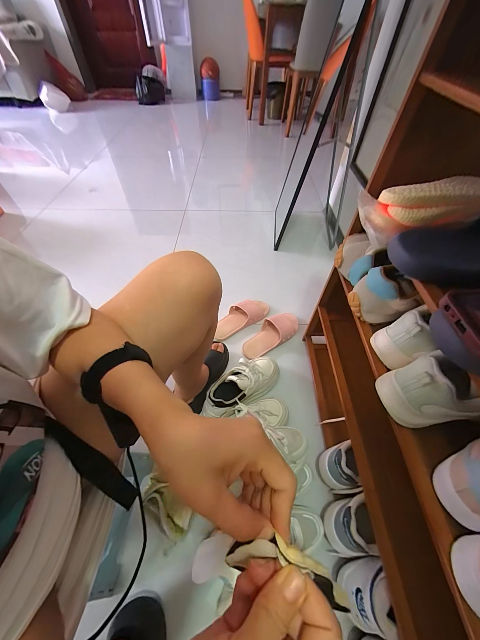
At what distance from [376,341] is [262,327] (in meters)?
0.47

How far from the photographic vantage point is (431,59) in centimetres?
30.6

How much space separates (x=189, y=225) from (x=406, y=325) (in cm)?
132.8

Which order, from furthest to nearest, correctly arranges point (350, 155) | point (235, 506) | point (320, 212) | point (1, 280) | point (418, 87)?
point (320, 212) → point (350, 155) → point (418, 87) → point (1, 280) → point (235, 506)

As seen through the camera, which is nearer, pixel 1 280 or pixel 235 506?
pixel 235 506

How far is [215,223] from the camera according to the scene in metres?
1.40

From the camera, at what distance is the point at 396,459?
482mm

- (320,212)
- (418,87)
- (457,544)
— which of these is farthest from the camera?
(320,212)

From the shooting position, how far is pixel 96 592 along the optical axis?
0.43 m

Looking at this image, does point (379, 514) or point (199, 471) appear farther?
point (379, 514)

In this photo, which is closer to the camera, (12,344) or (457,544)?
(12,344)

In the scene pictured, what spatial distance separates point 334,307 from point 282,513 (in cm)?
54.8

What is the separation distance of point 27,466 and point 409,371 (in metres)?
0.45

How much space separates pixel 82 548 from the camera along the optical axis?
0.36m

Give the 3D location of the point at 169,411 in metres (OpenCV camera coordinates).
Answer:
(-0.060, 0.078, 0.201)

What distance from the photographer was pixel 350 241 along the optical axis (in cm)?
48.0

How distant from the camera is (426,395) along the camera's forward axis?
0.30m

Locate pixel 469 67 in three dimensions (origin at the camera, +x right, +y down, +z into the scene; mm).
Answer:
(313, -345, 322)

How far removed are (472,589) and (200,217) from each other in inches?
59.26

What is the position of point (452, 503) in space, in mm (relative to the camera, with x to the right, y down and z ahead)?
(245, 212, 272)

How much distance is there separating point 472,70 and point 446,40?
0.07 m

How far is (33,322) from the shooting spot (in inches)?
8.85

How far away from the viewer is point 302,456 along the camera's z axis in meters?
0.51
